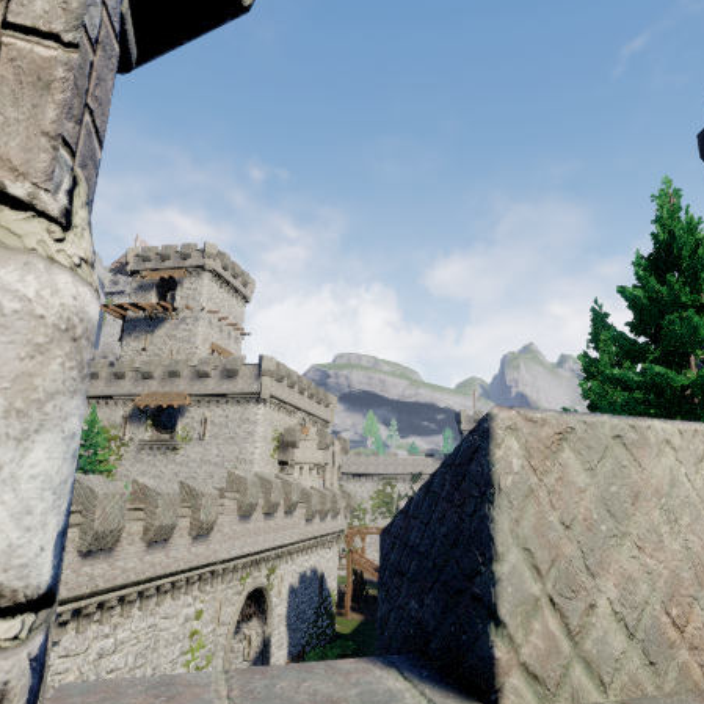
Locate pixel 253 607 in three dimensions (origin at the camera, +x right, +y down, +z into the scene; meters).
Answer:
(-5.60, 14.80, 28.78)

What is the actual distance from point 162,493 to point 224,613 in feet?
31.5

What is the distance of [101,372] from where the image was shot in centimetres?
5207

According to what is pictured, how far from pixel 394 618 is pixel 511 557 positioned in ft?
3.35

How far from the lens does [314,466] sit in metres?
50.5

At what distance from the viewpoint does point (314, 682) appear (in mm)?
1762

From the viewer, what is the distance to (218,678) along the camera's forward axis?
71.5 inches

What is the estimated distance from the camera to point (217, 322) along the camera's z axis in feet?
200

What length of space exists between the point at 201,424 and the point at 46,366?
49.6m

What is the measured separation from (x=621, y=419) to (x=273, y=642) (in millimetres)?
33261

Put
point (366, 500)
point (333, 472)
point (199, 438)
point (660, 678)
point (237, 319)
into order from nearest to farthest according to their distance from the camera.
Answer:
point (660, 678)
point (199, 438)
point (333, 472)
point (237, 319)
point (366, 500)

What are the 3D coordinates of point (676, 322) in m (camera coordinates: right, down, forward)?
(8.67, -0.76, 12.82)

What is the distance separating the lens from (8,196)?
94 cm

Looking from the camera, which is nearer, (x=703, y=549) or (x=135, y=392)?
(x=703, y=549)

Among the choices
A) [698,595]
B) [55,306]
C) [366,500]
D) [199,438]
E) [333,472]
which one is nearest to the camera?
[55,306]

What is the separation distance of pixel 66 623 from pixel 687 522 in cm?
1885

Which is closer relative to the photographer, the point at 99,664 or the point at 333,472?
the point at 99,664

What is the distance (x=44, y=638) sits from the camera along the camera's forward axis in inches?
38.6

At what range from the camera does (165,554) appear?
19.7 m

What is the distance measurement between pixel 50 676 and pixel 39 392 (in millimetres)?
19063

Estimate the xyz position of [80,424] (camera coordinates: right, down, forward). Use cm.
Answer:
(-57, 16, 110)

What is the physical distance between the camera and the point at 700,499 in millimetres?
1893

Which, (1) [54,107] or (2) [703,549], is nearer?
(1) [54,107]
